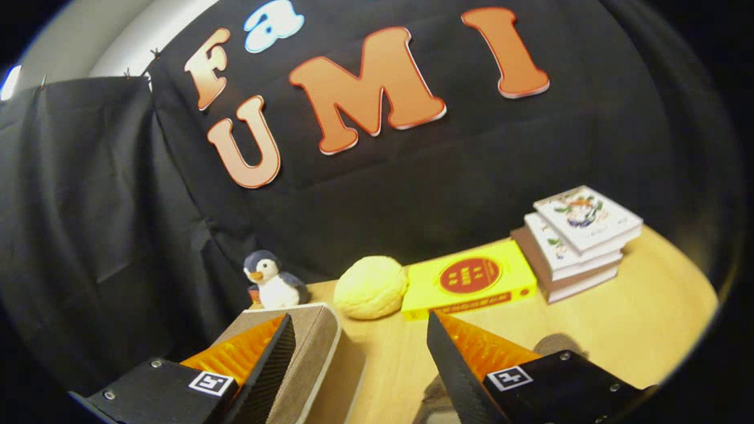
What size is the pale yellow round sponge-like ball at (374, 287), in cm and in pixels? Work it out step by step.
Real span ~ 14.1 cm
Edges: (335, 287), (406, 287)
Apparent span = 406 - 335 = 71 px
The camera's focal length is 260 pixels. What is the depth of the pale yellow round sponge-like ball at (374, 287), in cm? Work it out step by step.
Distance from the camera = focal length * real span / apparent span = 260 * 14.1 / 71 = 51.6 cm
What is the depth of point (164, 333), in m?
0.717
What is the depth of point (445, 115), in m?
0.595
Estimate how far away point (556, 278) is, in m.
0.351
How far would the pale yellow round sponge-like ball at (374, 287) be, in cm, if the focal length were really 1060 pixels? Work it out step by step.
Distance from the camera = focal length * real span / apparent span = 1060 * 14.1 / 71 = 210.5 cm
